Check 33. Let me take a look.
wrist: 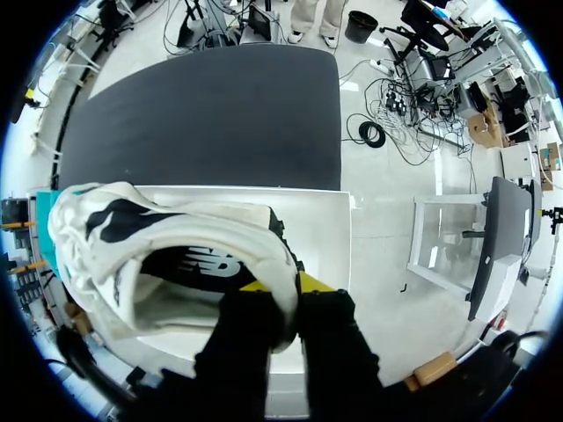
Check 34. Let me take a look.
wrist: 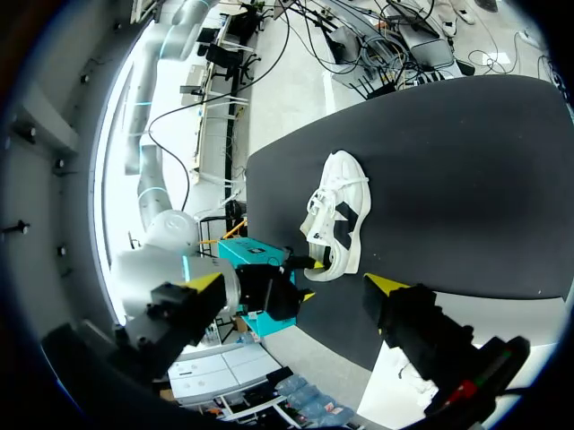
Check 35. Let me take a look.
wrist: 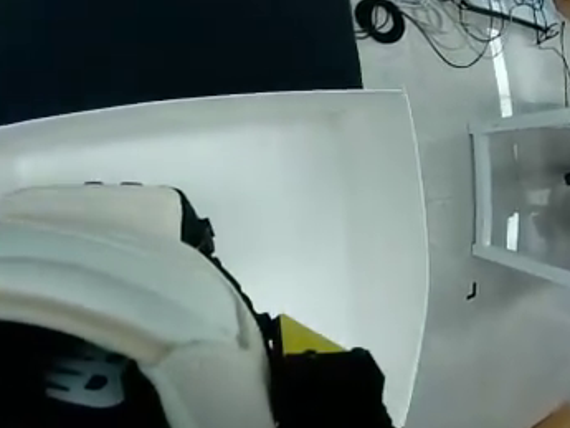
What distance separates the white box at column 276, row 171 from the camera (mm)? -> 363 mm
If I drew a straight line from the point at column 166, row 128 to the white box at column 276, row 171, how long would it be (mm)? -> 122 mm
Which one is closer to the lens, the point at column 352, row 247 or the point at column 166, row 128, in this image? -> the point at column 166, row 128
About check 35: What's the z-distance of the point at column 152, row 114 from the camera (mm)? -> 236 mm
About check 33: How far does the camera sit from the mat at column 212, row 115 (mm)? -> 344 mm
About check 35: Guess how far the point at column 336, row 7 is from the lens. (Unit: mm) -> 359 mm
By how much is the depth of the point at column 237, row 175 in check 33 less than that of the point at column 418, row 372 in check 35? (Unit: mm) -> 1060 mm
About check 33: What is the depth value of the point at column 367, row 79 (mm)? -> 1095 mm
